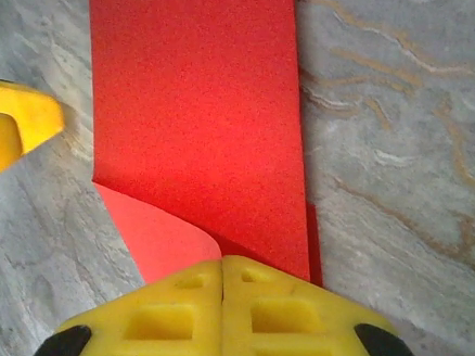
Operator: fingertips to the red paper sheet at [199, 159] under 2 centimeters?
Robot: Nope
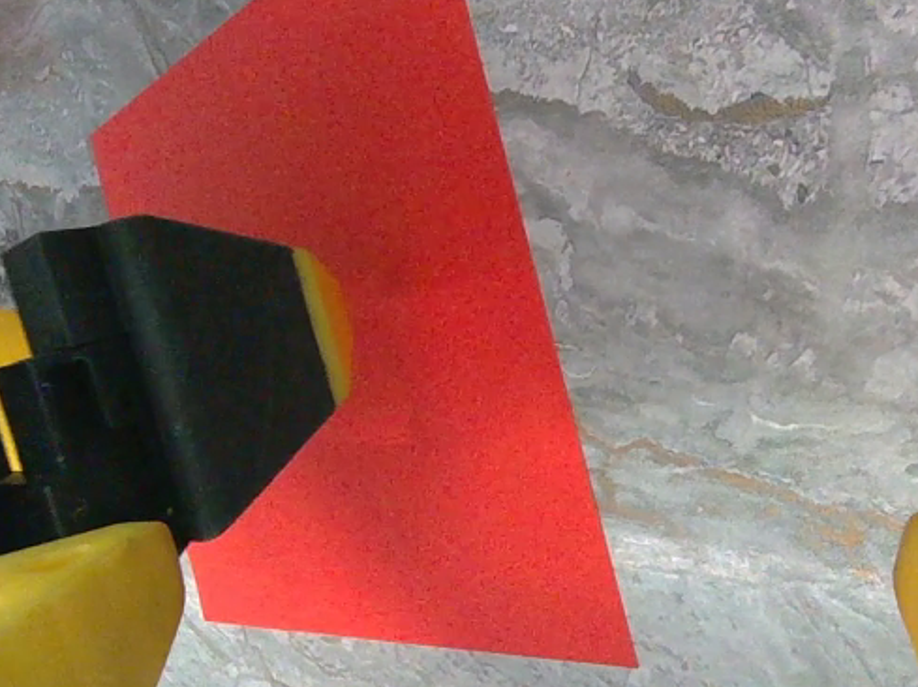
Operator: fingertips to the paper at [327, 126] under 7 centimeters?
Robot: Nope
